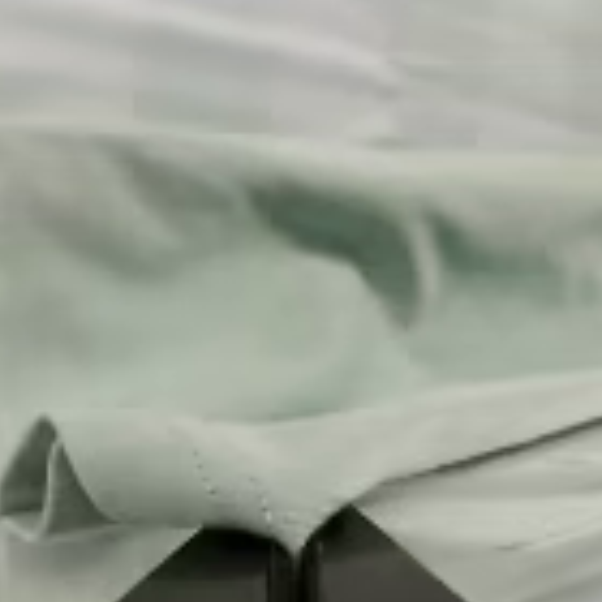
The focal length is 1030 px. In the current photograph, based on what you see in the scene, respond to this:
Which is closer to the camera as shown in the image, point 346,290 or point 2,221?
point 2,221

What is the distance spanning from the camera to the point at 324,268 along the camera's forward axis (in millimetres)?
288

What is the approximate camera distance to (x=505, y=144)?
0.323 meters

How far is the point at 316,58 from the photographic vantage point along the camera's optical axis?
0.277 m

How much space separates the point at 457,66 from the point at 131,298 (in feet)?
0.407

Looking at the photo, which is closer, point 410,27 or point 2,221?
point 2,221

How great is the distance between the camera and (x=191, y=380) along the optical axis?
26.4cm

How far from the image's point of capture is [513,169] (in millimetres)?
322

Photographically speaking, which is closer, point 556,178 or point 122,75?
point 122,75

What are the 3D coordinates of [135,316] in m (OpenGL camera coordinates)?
(-0.041, -0.004, -0.255)

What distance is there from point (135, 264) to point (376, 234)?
7.4 centimetres

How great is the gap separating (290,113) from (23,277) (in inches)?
3.29

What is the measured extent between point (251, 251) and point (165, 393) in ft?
0.146

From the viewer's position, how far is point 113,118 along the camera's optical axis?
243 millimetres

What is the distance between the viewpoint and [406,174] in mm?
294

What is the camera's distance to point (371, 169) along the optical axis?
0.286 metres

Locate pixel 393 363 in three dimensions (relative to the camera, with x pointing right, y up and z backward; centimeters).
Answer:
(2.7, -1.8, -30.5)

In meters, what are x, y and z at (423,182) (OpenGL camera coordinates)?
(0.035, 0.034, -0.297)

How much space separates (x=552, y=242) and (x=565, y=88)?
0.167 feet

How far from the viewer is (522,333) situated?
336mm

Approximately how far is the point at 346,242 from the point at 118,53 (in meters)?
0.083
